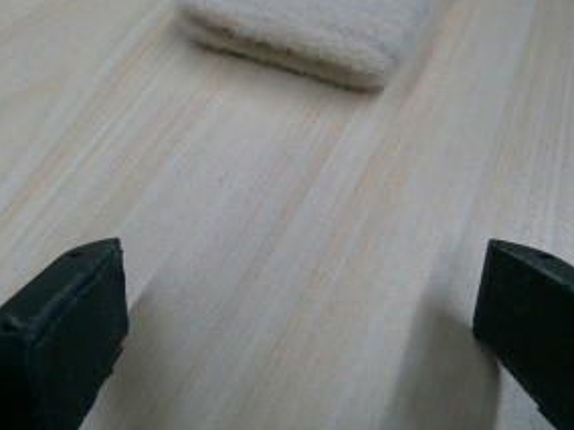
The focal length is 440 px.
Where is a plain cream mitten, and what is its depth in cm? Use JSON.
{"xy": [310, 35], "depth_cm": 13.2}
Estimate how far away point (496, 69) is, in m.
0.141
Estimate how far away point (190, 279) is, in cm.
10.7
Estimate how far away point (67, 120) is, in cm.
13.0
